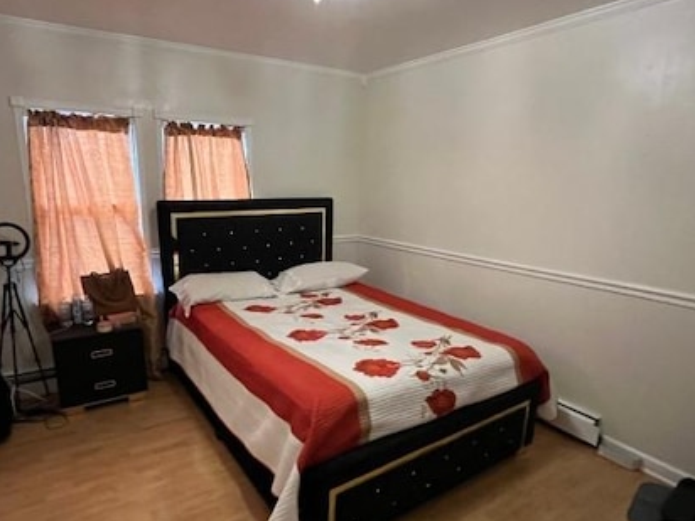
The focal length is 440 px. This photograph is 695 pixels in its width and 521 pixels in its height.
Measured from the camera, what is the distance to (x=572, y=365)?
2.77 m

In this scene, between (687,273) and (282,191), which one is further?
(282,191)

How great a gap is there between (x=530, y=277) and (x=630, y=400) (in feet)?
2.92

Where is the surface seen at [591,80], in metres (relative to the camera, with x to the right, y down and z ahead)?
(1.35, -1.00, 2.62)

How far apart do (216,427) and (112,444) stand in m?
0.62

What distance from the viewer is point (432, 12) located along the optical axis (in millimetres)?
2617

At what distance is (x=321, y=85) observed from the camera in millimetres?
3941

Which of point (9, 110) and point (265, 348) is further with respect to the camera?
point (9, 110)

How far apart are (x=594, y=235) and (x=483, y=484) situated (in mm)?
1538

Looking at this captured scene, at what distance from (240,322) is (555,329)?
1.99 m

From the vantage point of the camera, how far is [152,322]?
3.21m

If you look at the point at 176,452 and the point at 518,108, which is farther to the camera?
the point at 518,108

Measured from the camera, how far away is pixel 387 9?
2.57 meters

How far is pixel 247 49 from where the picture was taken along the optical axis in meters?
3.31

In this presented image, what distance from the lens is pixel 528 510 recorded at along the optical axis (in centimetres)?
209

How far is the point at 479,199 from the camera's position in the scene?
3.25 m

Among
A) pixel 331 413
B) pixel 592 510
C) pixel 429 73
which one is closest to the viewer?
pixel 331 413

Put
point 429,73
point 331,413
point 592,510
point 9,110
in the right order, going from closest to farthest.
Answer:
point 331,413
point 592,510
point 9,110
point 429,73

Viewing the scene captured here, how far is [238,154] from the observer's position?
11.7ft

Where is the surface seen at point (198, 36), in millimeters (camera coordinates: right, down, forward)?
(-1022, -1501, 2966)

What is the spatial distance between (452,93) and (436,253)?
121 centimetres

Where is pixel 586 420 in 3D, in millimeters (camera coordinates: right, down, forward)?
(1394, 956, 2630)

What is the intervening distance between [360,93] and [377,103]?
0.23 meters
